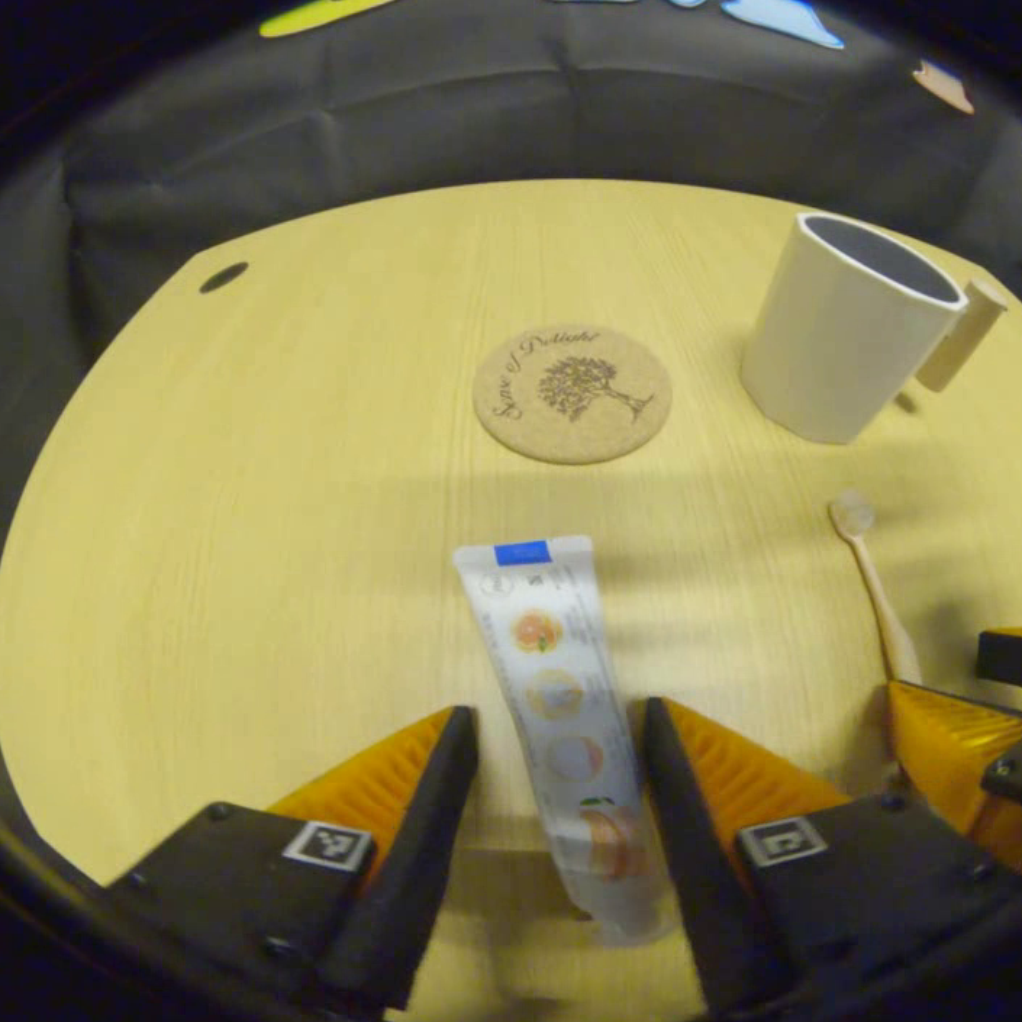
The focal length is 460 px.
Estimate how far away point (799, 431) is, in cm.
20.5
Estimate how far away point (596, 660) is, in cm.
15.9
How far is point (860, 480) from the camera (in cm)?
19.6
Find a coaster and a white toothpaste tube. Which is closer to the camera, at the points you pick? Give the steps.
Coaster: at (573, 387), depth ≈ 22.0 cm
White toothpaste tube: at (528, 579), depth ≈ 17.4 cm
Compare the depths: 17.4 < 22.0
Closer to the camera: white toothpaste tube
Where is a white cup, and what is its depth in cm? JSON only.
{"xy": [869, 322], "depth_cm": 13.3}
